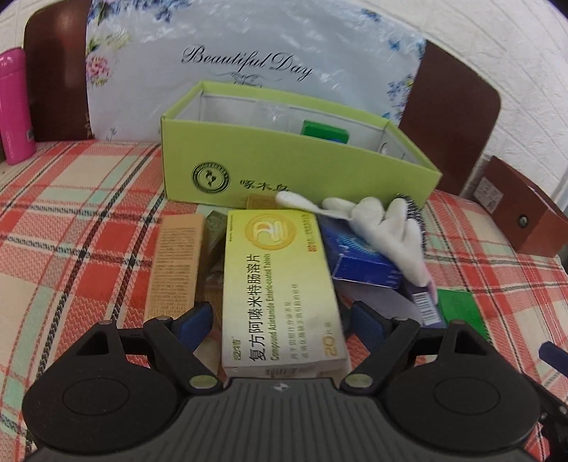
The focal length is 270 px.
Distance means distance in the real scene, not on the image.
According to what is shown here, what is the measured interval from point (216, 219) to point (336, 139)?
0.202 metres

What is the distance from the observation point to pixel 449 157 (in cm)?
38.9

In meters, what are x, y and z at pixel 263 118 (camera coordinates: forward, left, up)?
(0.334, 0.023, 0.166)

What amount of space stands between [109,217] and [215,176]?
11.1 centimetres

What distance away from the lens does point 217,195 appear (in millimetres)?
243

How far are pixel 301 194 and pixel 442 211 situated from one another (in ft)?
0.849

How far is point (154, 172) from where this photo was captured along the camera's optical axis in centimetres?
27.5

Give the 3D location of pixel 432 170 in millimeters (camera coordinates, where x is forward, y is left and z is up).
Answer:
(230, -155, 71)

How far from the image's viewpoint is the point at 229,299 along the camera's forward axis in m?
0.143

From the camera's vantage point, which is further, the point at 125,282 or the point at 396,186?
the point at 396,186

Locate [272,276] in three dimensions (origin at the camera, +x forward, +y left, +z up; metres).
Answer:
(0.156, 0.005, -0.022)

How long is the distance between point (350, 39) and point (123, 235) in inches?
13.81

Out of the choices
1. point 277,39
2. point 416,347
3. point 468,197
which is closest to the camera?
point 416,347

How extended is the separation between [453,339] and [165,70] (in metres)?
0.392

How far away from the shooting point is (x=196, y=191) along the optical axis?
0.783 ft

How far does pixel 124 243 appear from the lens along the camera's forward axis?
19.8 cm

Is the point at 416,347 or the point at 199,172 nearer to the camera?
the point at 416,347

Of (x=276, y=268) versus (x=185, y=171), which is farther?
(x=185, y=171)

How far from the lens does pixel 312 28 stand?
253mm

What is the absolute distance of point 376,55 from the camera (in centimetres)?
27.7

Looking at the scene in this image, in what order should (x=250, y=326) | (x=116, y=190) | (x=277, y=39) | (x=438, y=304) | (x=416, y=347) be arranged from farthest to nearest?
(x=277, y=39), (x=116, y=190), (x=438, y=304), (x=250, y=326), (x=416, y=347)

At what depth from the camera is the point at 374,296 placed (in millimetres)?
172

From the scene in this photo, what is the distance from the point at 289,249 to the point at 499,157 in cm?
56.2
